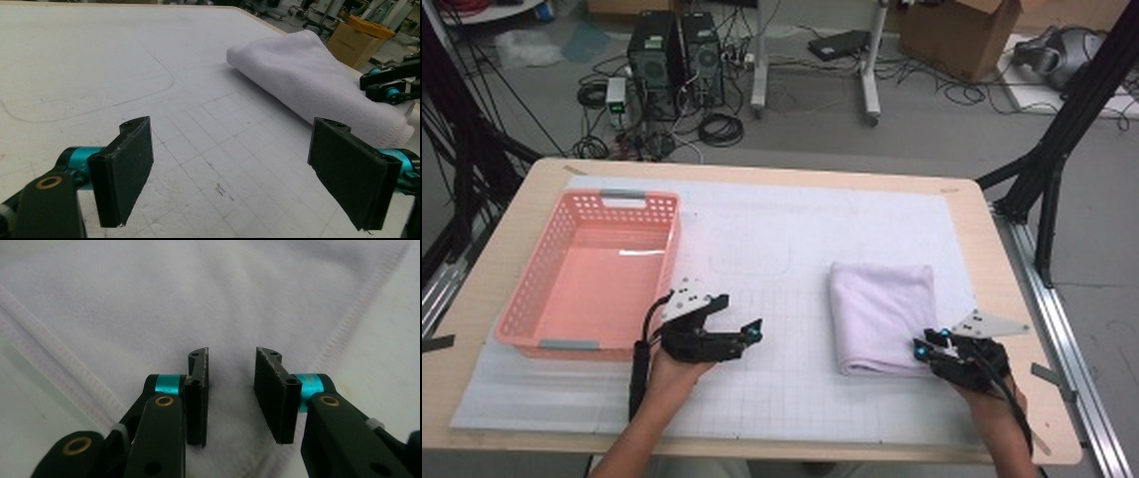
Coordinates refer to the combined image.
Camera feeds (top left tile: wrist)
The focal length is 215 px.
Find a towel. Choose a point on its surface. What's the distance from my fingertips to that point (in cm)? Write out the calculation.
Where the fingertips would meet: pixel (229, 130), depth ≈ 11.2 cm
Towel: pixel (318, 83), depth ≈ 21.5 cm
Ahead = object depth - fingertip depth = 21.5 - 11.2 = 10.3 cm
Right of the fingertips ≈ 9.9 cm
Down from the fingertips ≈ -4.1 cm
Straight-line distance = sqrt(ahead^2 + right^2 + down^2) = sqrt(10.3^2 + 9.9^2 + (-4.1)^2) = 14.9 cm
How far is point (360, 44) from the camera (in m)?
2.246
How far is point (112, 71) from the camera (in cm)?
21.8
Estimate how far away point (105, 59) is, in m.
0.231
